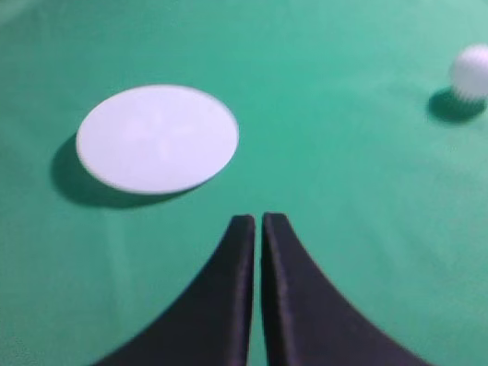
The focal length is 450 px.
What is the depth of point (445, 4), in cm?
50.4
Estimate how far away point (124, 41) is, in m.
0.481
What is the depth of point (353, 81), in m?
0.399
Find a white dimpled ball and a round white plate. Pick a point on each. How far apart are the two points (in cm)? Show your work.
White dimpled ball: at (478, 71), depth ~ 34.2 cm
Round white plate: at (156, 139), depth ~ 34.1 cm
Offset across the image ~ 24.6 cm
Depth offset = 34.2 - 34.1 = 0.1 cm
Distance = sqrt(offset across the image**2 + depth offset**2) = sqrt(24.6**2 + 0.1**2) = 24.6 cm
